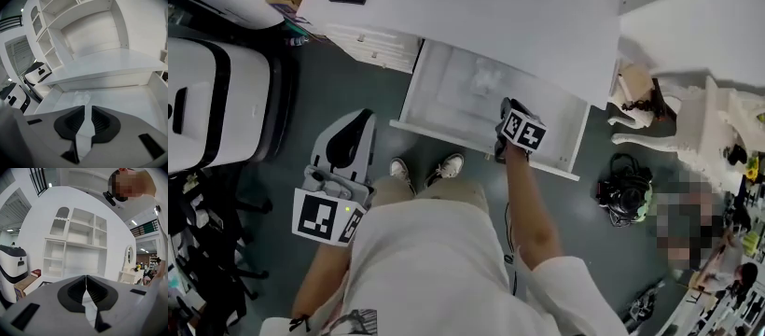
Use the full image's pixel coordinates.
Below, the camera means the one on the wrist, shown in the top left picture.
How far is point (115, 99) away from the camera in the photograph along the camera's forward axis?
0.550 feet

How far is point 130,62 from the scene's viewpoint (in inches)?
4.57

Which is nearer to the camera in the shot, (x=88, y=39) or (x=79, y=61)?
(x=79, y=61)

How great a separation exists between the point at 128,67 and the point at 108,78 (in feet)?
0.300

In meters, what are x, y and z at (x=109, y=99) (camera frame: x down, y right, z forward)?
(0.063, 0.101, 0.180)

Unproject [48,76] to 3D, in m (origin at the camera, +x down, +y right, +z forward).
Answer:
(-0.068, -0.341, 0.422)

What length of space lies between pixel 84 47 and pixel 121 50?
1.631ft

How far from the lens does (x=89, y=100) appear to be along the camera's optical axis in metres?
0.218

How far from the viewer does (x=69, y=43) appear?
0.621 metres

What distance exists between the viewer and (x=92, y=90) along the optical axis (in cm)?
25.3

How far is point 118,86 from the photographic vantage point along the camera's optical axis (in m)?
0.194

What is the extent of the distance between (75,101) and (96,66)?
0.650ft

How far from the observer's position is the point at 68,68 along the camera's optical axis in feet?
1.042

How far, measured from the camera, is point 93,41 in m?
0.511

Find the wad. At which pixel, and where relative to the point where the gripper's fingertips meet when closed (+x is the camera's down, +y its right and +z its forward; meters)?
(82, 96), offset (0.013, -0.009, 0.140)

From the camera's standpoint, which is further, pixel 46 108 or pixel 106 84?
pixel 46 108

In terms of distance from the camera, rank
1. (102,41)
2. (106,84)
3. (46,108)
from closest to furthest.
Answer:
(106,84) → (46,108) → (102,41)

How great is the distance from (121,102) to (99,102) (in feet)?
0.290
